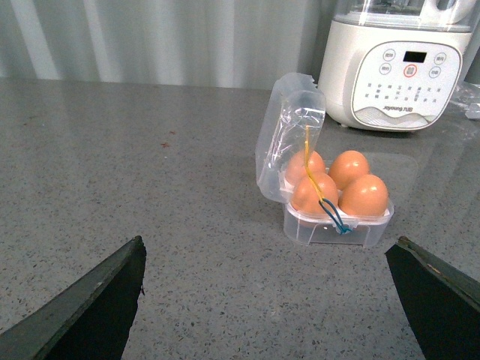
### Is the fingertip distance to the egg seen at [364, 198] shorter than 9 centimeters? Return a boolean.
False

